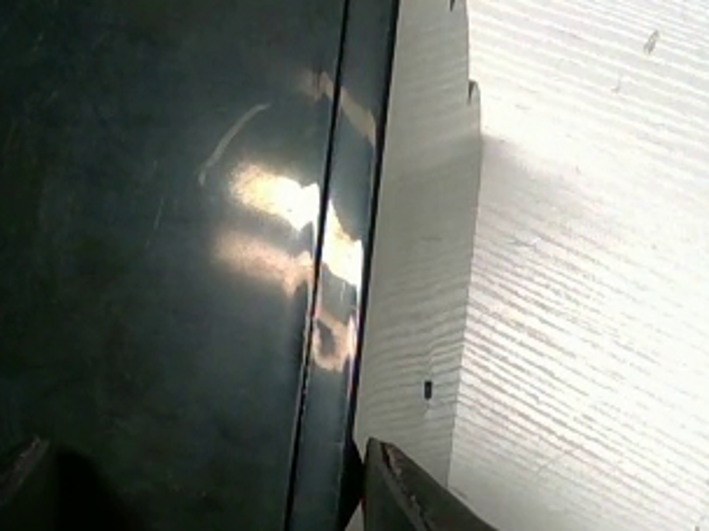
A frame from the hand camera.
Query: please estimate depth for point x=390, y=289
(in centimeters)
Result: 15.3 centimeters
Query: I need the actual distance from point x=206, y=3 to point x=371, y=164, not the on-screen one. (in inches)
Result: 1.5 inches
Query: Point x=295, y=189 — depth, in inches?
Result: 5.5 inches
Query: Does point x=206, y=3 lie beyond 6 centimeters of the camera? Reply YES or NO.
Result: YES
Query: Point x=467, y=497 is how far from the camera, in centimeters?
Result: 30.6 centimeters
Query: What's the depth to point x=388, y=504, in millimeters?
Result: 123 millimeters
